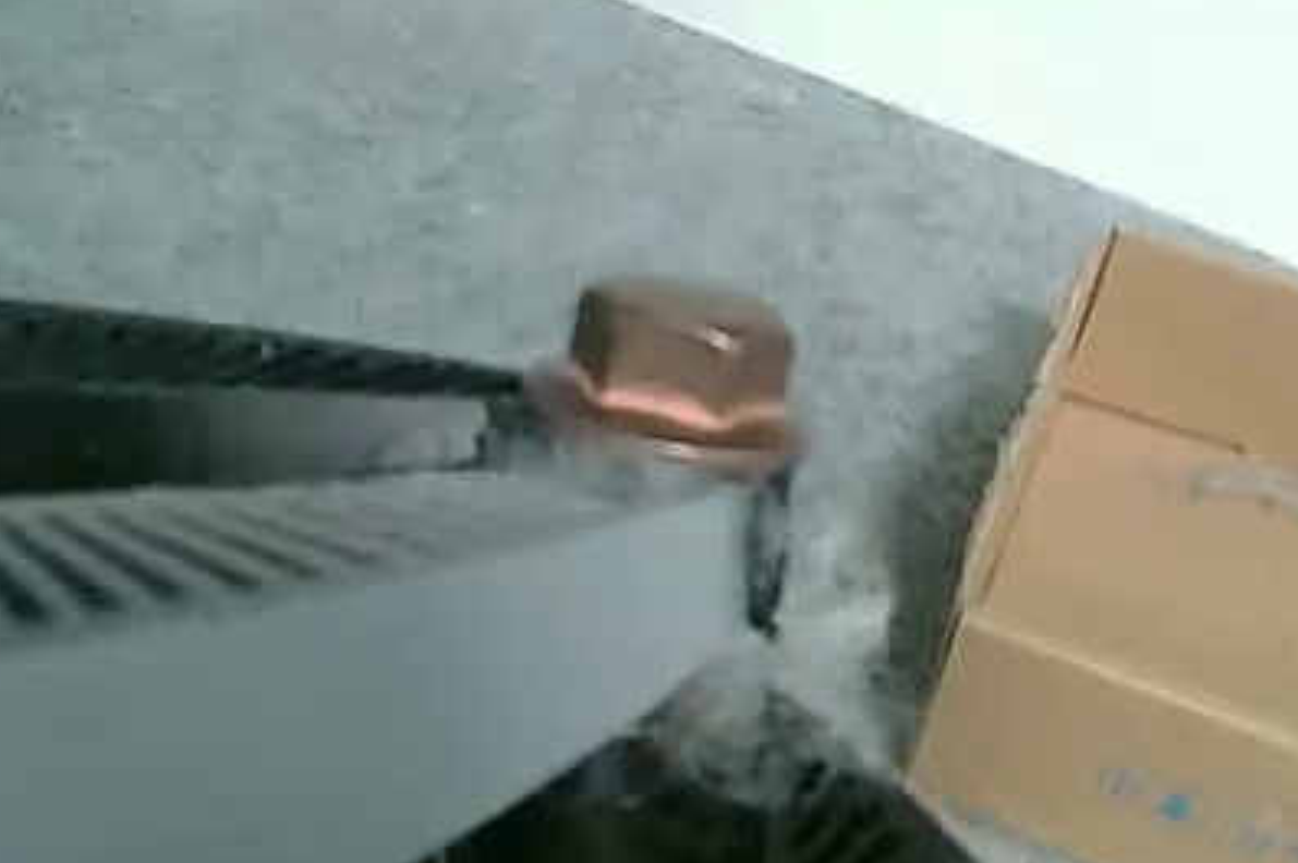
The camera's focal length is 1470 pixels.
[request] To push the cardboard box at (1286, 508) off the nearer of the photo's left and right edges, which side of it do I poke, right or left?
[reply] left
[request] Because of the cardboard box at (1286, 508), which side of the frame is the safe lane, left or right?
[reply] left
